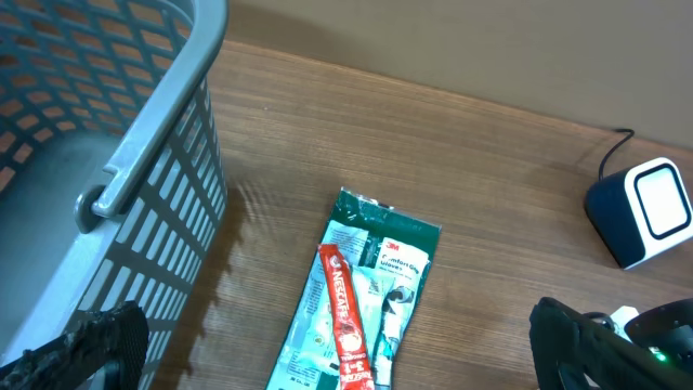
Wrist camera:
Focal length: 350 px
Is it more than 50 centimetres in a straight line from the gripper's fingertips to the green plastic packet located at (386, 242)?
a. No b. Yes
a.
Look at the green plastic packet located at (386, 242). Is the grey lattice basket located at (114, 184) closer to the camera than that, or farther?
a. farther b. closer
b.
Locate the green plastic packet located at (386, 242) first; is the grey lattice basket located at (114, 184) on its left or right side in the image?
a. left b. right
a.
